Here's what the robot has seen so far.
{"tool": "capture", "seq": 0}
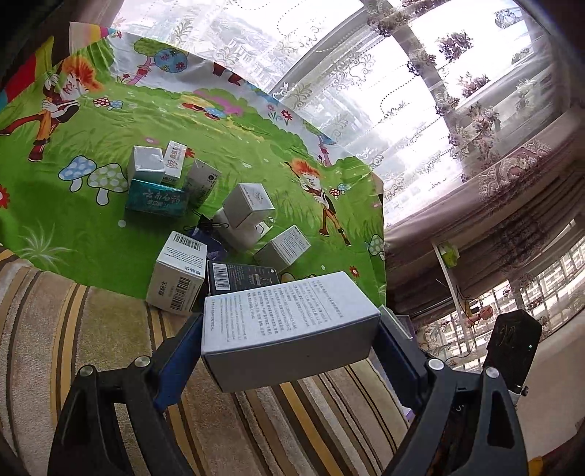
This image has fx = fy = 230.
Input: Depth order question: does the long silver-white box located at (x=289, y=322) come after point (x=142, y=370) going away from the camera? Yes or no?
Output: Yes
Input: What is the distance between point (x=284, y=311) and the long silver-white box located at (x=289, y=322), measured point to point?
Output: 0.008 meters
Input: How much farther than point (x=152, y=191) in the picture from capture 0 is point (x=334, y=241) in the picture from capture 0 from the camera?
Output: 0.273 meters
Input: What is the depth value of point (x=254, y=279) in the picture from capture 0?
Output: 0.232 meters
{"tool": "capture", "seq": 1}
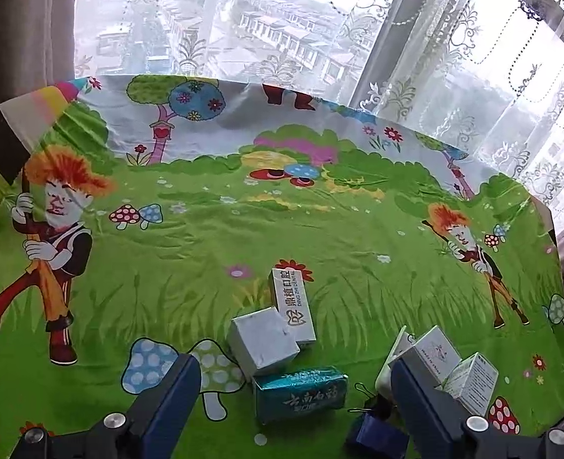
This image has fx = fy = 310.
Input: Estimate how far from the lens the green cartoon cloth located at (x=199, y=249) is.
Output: 0.318 meters
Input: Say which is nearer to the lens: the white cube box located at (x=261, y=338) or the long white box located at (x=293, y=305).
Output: The white cube box
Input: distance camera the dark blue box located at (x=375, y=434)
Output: 0.197 meters
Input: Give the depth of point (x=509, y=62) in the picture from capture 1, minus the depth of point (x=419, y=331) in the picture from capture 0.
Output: -1.200 meters
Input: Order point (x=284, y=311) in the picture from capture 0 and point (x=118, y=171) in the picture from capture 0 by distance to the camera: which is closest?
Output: Point (x=284, y=311) in the picture from capture 0
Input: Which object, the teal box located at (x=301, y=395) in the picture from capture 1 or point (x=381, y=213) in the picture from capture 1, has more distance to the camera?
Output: Point (x=381, y=213) in the picture from capture 1
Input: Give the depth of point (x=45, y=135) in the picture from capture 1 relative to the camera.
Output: 0.290 meters
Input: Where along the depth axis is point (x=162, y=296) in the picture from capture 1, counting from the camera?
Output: 0.268 meters
